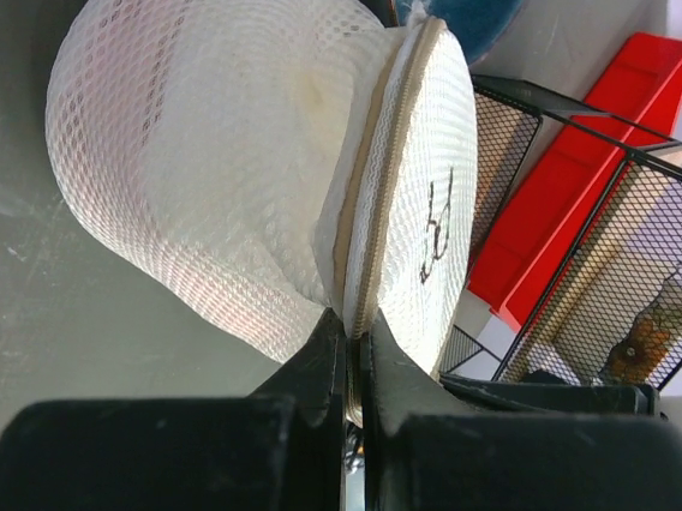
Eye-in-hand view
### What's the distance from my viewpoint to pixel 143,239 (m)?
0.17

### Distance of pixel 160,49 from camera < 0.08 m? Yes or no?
No.

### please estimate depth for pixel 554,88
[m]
0.54

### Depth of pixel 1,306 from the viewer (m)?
0.23

